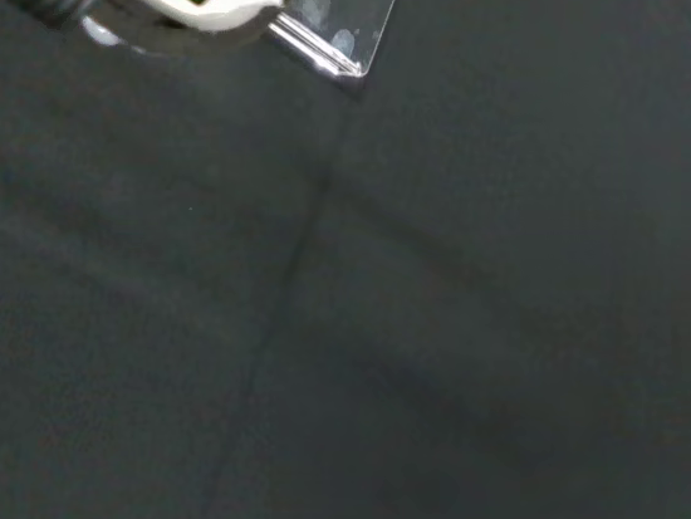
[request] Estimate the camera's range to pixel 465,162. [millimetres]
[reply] Pixel 465,162 sits about 442 mm away.
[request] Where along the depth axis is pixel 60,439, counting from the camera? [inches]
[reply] I'd say 11.6 in.
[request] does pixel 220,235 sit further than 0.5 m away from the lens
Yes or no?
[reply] No
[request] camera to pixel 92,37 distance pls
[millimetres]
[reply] 337 mm.
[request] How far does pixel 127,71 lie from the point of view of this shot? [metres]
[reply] Pixel 127,71 sits about 0.342 m away.
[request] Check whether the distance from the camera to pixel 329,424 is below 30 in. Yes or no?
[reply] Yes
